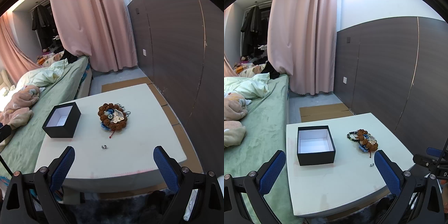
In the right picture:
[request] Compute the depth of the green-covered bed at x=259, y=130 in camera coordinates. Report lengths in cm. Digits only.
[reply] 37.1
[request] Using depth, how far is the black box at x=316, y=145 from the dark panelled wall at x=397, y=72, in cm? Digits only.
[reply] 79.3
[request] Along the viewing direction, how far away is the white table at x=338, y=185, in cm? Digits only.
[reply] 23.1
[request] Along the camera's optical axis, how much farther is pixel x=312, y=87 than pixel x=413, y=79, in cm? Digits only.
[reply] 115.3
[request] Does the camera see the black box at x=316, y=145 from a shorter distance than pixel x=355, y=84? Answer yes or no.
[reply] yes
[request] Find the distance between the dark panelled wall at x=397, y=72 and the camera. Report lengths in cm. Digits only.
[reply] 70.4
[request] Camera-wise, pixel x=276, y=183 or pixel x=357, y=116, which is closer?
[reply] pixel x=276, y=183
